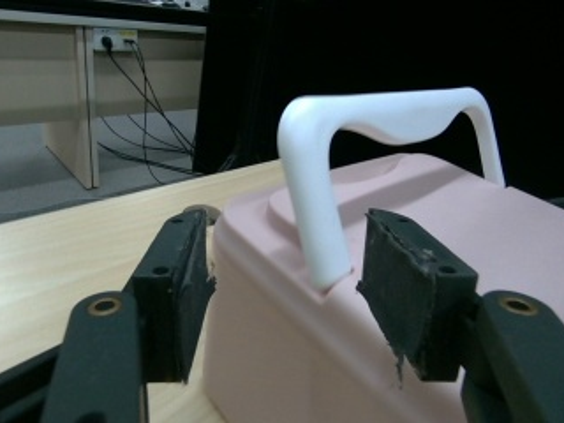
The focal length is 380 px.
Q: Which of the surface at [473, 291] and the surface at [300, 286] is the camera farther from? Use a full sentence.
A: Of the surface at [473, 291] and the surface at [300, 286], the camera is farther from the surface at [300, 286].
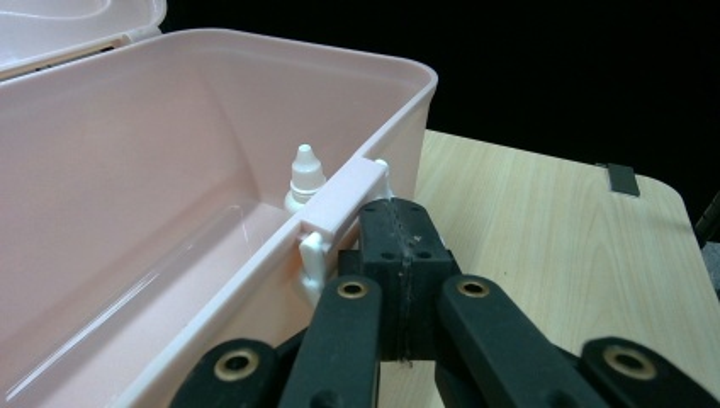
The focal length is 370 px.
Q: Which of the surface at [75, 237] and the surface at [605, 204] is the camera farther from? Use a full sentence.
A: Of the surface at [75, 237] and the surface at [605, 204], the camera is farther from the surface at [605, 204].
